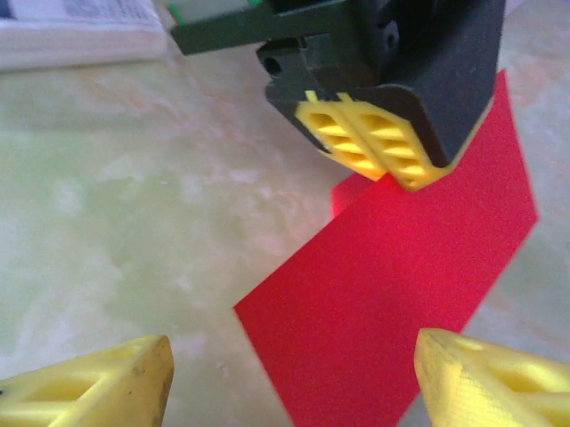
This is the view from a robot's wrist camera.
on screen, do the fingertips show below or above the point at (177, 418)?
In the picture, the fingertips are above the point at (177, 418).
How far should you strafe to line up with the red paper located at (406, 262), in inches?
1.8 inches to the right, approximately.
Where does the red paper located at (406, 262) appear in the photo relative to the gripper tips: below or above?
The red paper located at (406, 262) appears above the gripper tips in the photo.
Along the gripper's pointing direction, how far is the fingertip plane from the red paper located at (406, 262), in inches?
Something like 1.9 inches.
